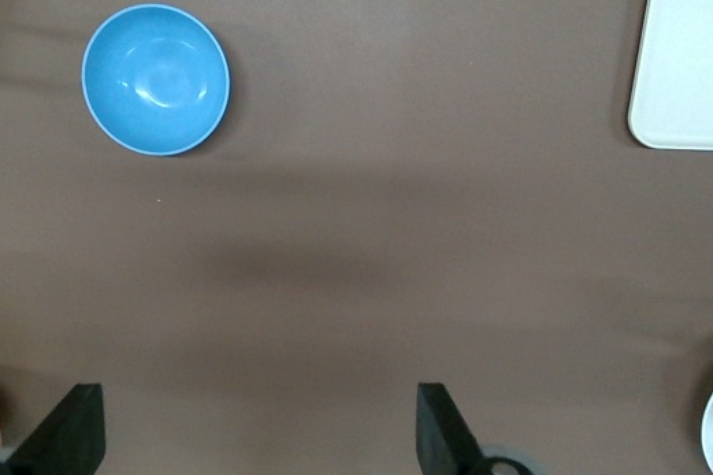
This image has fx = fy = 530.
1. Teleop here, how wide is the blue bowl so I can set the jaws (inches)?
5.3in
2. Camera-to-blue bowl range (inches)?
20.5in
